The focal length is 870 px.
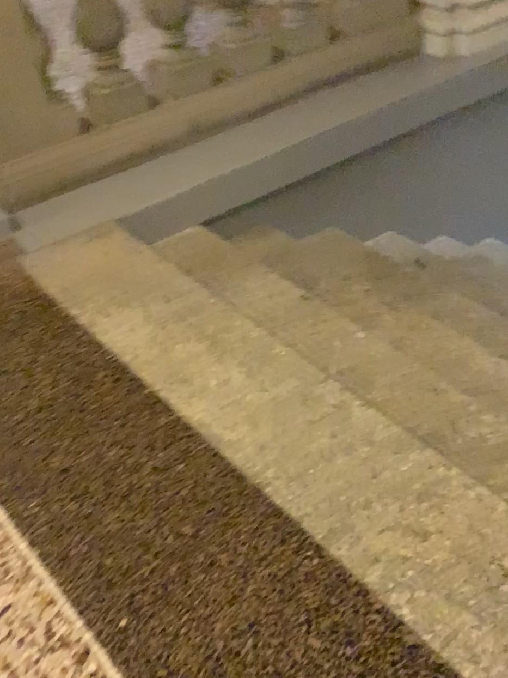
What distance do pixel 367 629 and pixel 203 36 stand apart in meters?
3.52

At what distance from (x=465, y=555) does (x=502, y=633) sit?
7.4 inches

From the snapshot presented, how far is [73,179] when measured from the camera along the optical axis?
3054 mm

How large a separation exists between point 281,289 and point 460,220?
168cm

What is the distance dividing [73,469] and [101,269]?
2.88 feet

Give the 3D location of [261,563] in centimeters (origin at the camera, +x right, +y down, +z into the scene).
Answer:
(1, 44, 168)

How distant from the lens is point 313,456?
1.91m

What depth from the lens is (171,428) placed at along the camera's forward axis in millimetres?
2032

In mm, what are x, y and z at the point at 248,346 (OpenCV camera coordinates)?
(-13, 21, 2245)

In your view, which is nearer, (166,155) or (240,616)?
(240,616)

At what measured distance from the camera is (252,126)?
3394mm

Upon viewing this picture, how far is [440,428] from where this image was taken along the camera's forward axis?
2144mm

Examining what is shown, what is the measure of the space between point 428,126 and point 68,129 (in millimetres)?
1534

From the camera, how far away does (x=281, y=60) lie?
3.52m

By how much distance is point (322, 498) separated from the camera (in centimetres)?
181

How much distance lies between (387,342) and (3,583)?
1.34 m

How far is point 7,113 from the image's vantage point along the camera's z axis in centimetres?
287

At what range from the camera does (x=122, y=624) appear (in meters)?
1.59

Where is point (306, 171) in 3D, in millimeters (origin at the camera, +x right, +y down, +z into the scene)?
(201, -643, 3384)
